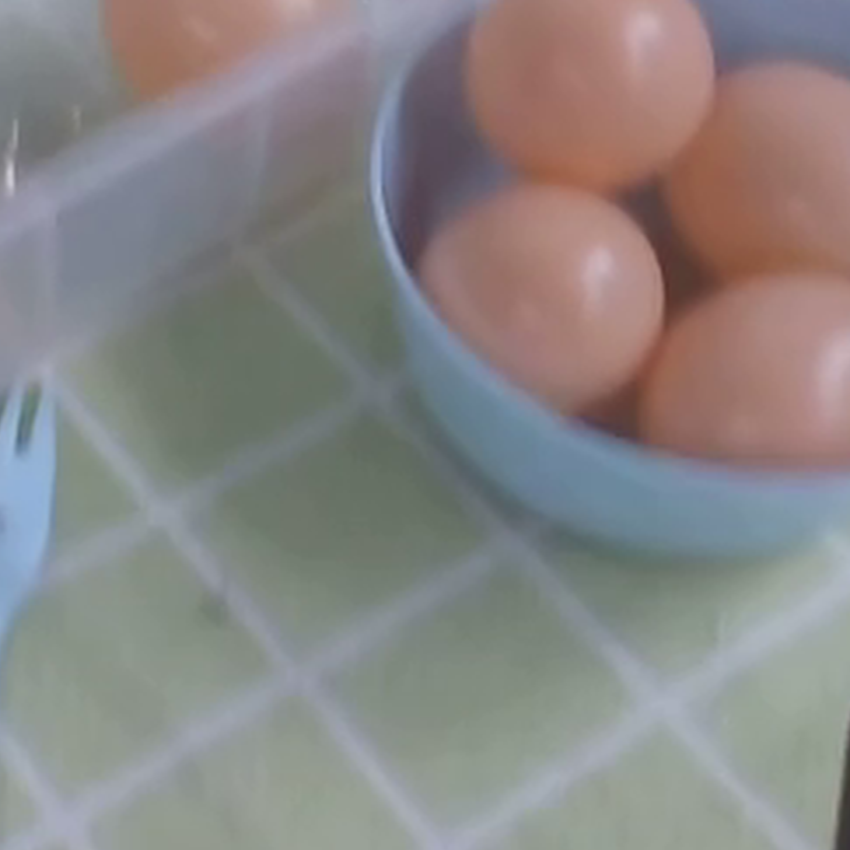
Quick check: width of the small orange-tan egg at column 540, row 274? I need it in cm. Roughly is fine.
Roughly 4 cm
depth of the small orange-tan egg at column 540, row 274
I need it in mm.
Roughly 347 mm
